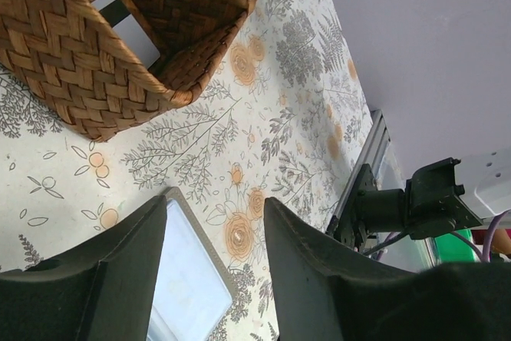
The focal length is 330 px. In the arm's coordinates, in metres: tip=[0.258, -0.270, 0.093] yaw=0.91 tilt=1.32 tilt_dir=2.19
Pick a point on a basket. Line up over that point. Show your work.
Basket: pixel (28, 14)
Where the gripper would land: (113, 218)
Error right in the image ≈ -0.080 m
Error up in the image ≈ 0.071 m
Image right, in the arm's axes = (cos(yaw), sin(yaw)) = (cos(0.91), sin(0.91)) = (0.614, 0.790)
Image up, in the arm's axes = (-sin(yaw), cos(yaw)) = (-0.790, 0.614)
Move = error right · image right + error up · image up = -0.080 · (0.614, 0.790) + 0.071 · (-0.790, 0.614) = (-0.105, -0.020) m
Target = tip + move = (0.258, -0.270) + (-0.105, -0.020) = (0.153, -0.290) m
Length of the move = √((-0.105)² + (-0.020)²) = 0.107 m
Lined up before the move (within 0.02 m)? 0.107 ≥ 0.02, so no
